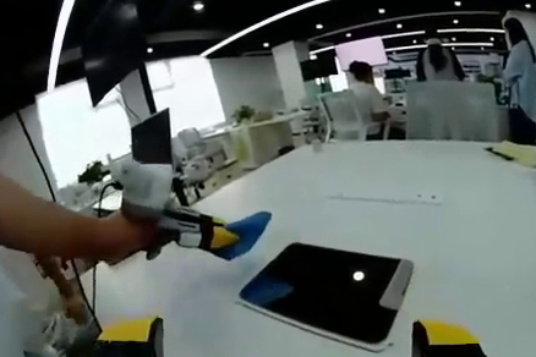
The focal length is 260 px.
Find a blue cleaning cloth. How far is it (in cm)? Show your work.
Location: (251, 226)
Endpoints: (228, 224), (255, 242)
Size in pixels = √((255 - 228)² + (242 - 224)²) = 32 px
Physical size ≈ 5.2 cm
Depth = focal length · physical size / size in pixels = 260 · 5.2 / 32 = 42.2 cm
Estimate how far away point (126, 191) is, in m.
0.301
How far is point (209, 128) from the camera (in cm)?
496.6
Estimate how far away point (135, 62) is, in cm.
67.2
